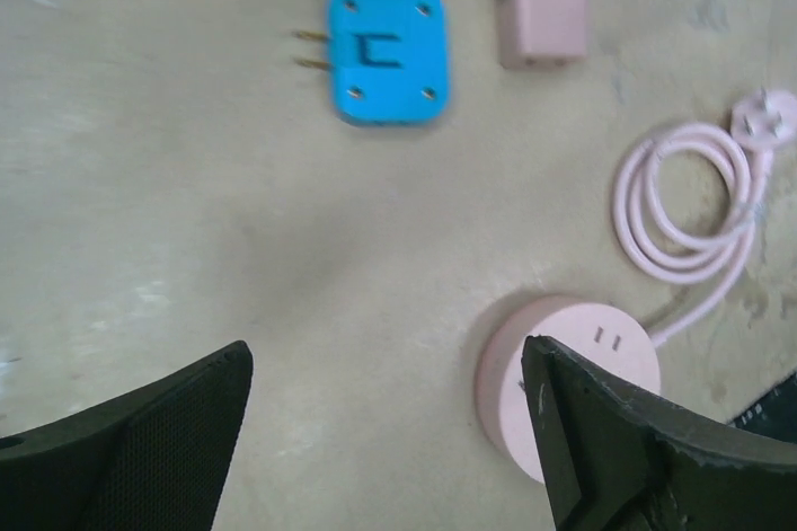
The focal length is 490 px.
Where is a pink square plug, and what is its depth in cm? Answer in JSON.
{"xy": [543, 15], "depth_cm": 23.6}
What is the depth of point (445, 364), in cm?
26.2
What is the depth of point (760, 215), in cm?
31.9
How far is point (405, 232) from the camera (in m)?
0.250
